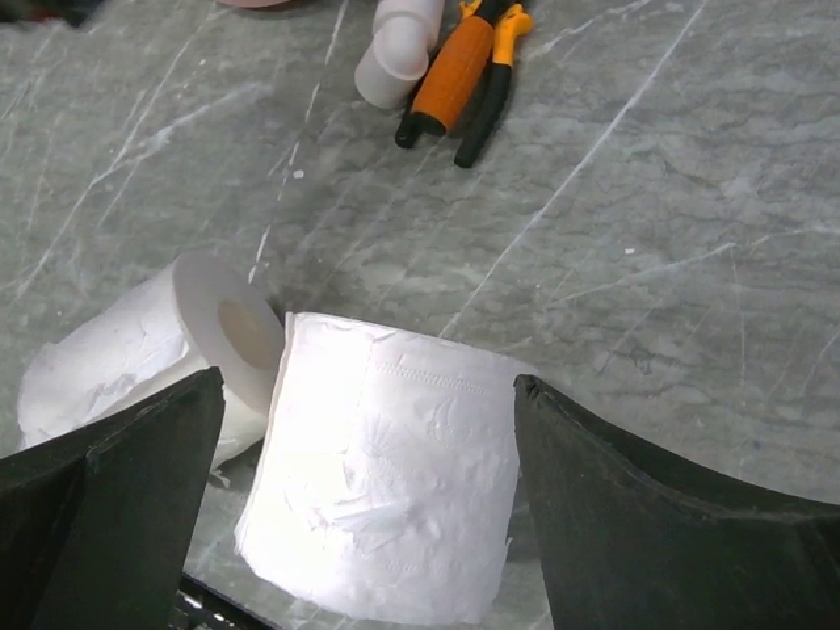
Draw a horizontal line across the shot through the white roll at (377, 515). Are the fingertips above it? yes
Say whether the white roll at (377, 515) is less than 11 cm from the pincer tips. yes
